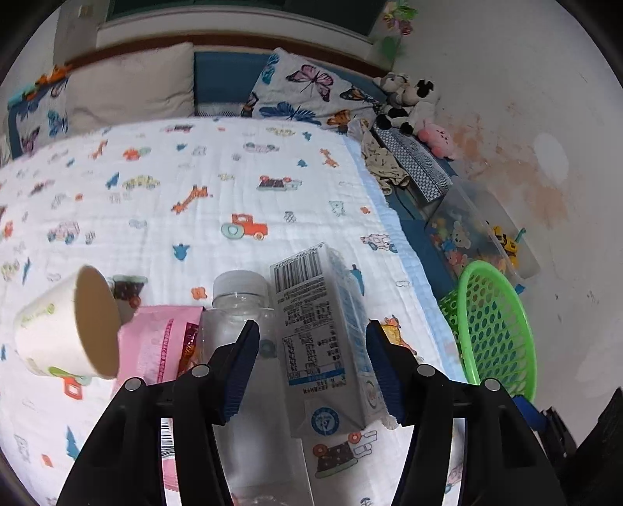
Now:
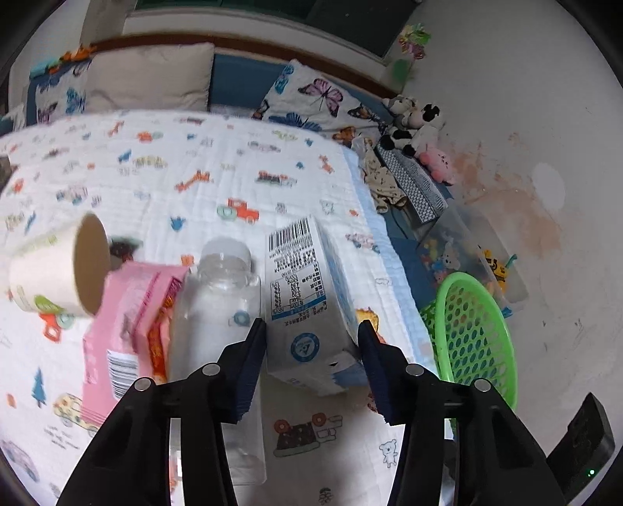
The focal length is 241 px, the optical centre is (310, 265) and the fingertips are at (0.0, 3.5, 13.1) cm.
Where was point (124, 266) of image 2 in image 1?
[135, 316]
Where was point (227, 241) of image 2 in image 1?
[239, 274]
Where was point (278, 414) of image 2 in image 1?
[316, 440]
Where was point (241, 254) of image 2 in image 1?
[256, 286]
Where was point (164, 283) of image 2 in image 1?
[180, 331]
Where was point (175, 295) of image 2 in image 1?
[194, 342]
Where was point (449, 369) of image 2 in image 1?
[473, 364]
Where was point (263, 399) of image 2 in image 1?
[296, 429]
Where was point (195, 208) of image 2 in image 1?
[198, 231]
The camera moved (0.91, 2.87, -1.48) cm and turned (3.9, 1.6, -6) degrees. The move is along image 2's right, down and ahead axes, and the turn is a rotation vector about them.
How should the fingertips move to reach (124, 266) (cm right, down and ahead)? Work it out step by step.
Same point in image 1: (135, 316)
Lens distortion: too large to triangulate
Depth by eye ≈ 13.4 cm
Right of the camera ≈ -13.3 cm
Down from the camera ≈ 0.1 cm
From the fingertips = (right, down, depth) − fingertips = (-13.3, 0.1, 13.4) − (0.0, 3.5, 13.1) = (-13.3, -3.4, 0.3) cm
Is that point where the fingertips would close? no
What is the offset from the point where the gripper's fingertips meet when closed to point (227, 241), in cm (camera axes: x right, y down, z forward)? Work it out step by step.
Same point in image 1: (239, 274)
Lens distortion: small
Corrected for the turn = (239, 274) rotated by (-3.9, -1.6, 6) degrees = (230, 283)
Shift in y = 283 − 241 = 42 px
Pixels from centre = 283 − 265 = 18 px
Depth = (focal length × move down − pixels from centre × move ahead) / shift = (241 × 2.87 − 18 × (-1.48)) / 42 = (691.67 − (-26.64)) / 42 = 718.31 / 42 = 17.1 cm
Right of the camera ≈ -6.2 cm
Down from the camera ≈ -1.7 cm
From the fingertips = (right, down, depth) − fingertips = (-6.2, -1.7, 17.1) − (0.0, 3.5, 13.1) = (-6.2, -5.2, 4.0) cm
Is that point where the fingertips would close? no
